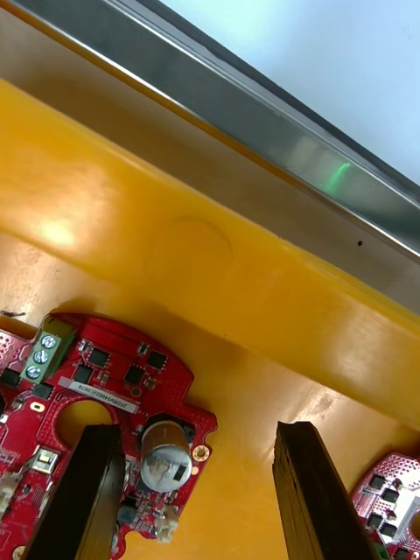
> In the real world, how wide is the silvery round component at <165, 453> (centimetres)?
1.5 centimetres
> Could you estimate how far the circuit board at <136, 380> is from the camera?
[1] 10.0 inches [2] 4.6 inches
2
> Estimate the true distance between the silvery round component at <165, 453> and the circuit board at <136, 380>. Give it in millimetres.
25 millimetres
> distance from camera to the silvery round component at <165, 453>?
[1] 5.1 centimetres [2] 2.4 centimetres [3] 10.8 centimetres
3
